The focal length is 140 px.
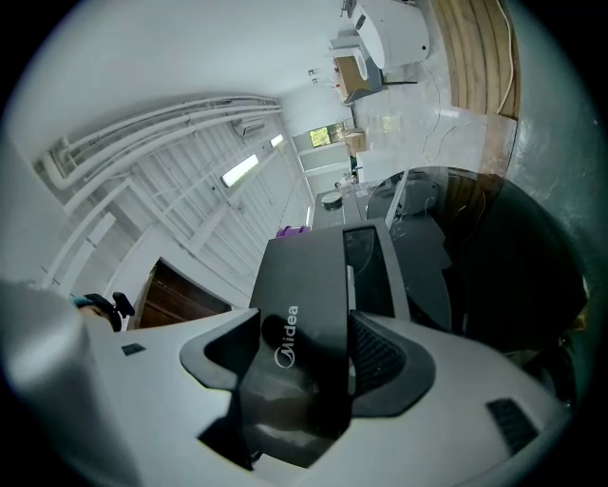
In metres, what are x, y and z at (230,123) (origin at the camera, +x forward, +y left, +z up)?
(2.241, 1.493, 2.459)

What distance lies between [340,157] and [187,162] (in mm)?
4895

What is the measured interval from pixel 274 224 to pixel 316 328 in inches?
147.57

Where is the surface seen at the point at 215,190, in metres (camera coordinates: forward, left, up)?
(2.006, 1.406, 0.840)

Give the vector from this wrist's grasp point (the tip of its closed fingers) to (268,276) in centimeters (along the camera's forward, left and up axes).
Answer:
(1.5, 2.4, 2.4)

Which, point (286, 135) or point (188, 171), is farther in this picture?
point (286, 135)

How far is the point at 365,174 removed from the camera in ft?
8.007

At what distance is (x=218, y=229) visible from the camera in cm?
205.2

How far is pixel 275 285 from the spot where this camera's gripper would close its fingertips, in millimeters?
26

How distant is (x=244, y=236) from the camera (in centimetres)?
260.9

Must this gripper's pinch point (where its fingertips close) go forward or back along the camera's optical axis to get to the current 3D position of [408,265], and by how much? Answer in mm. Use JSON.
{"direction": "forward", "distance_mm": 84}

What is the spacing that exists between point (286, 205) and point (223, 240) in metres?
2.698

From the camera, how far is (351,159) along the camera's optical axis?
4.292m

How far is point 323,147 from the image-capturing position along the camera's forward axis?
466.2cm

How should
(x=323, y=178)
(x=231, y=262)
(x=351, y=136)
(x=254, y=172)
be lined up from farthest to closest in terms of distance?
(x=323, y=178), (x=351, y=136), (x=254, y=172), (x=231, y=262)

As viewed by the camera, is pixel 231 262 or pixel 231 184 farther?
pixel 231 262

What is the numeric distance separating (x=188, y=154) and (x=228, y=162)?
686 mm

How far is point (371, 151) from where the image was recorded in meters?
2.561

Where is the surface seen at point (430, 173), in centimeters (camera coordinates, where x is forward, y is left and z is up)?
(32.9, -39.0, 21.4)

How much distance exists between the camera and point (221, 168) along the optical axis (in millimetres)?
2021

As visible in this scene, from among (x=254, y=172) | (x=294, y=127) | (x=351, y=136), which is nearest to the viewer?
(x=254, y=172)

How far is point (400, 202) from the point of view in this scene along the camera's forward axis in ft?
0.902

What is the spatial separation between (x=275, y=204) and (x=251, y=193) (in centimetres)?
99.3

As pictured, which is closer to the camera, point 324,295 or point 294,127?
point 324,295

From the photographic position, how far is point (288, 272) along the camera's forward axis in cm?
12.0

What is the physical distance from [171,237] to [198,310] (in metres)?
0.856

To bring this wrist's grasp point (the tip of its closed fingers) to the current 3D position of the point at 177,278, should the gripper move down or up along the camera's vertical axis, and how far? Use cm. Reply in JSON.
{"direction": "down", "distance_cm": 34.4}
